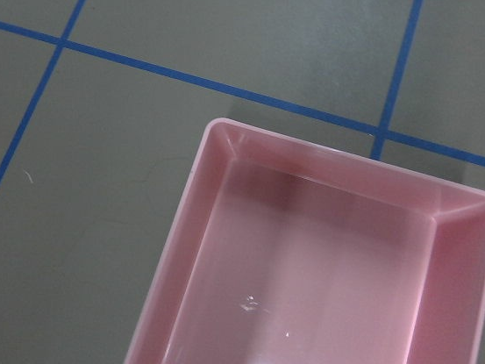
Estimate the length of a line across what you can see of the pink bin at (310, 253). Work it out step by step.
Actual size ≈ 24.6 cm
Opposite edges: (168, 238), (482, 327)
Size in pixels = √((482 - 168)² + (327 - 238)²) = 326 px
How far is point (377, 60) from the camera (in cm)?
46.0
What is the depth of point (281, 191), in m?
0.44
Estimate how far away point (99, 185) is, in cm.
46.5
